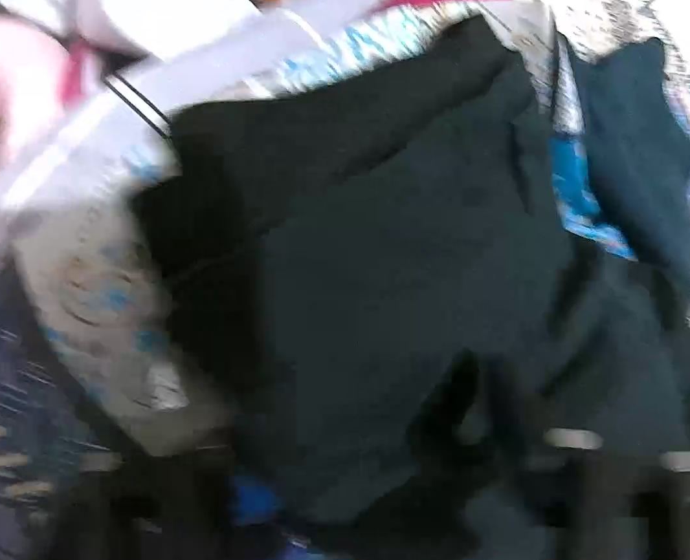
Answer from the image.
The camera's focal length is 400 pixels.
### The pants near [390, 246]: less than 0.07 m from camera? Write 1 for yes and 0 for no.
0

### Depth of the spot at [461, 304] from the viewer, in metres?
about 0.12 m

